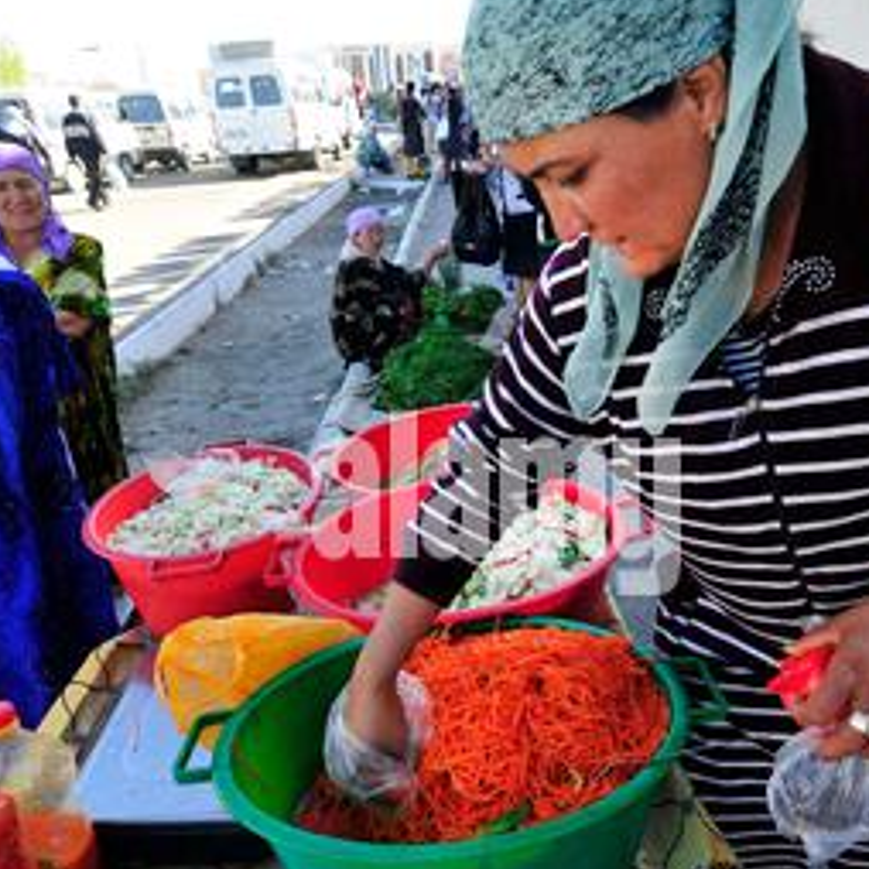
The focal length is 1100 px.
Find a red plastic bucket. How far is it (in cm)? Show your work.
Location: (378, 549)
Edges: (289, 562), (614, 559)
Span in pixels = sqrt((614 - 289)^2 + (562 - 559)^2) = 325 px
Physical span ≈ 44.9 cm
Distance = focal length * physical span / span in pixels = 1100 * 44.9 / 325 = 152.0 cm
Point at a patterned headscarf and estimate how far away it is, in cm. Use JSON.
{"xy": [634, 32], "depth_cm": 73.1}
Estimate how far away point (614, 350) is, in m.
0.958
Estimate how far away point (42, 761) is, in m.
1.119
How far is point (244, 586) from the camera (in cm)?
149.9
